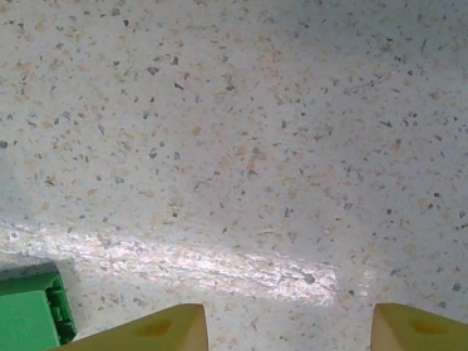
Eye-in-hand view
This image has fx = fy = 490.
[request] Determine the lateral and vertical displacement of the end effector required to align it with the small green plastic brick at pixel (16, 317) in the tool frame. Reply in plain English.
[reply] Aligning the claw with the small green plastic brick at pixel (16, 317) in the end effector's frame takes 111mm to the left and 81mm down.
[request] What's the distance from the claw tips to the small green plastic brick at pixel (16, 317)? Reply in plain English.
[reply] From the fingertips, the distance to the small green plastic brick at pixel (16, 317) comes to 160mm.
